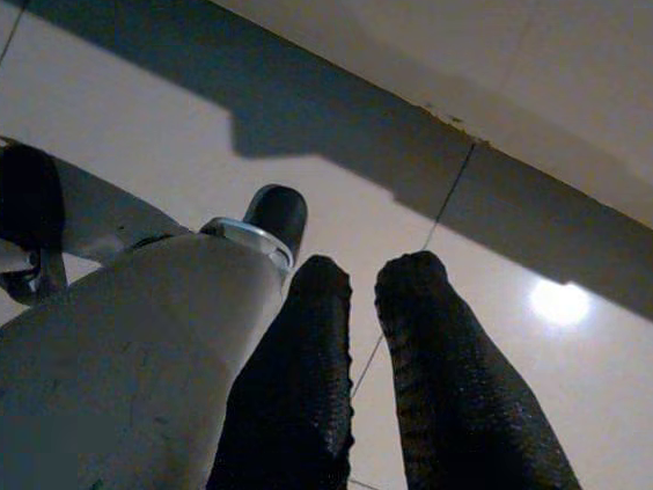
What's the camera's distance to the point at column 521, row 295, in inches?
Maybe 24.4 inches.

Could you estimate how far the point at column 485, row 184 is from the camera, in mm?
Approximately 600 millimetres.

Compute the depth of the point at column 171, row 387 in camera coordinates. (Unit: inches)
I'd say 4.3 inches.

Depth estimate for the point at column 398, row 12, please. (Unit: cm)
Roughly 35.1 centimetres from the viewpoint.

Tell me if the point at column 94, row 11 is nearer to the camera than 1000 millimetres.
Yes

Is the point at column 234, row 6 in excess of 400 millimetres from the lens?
Yes

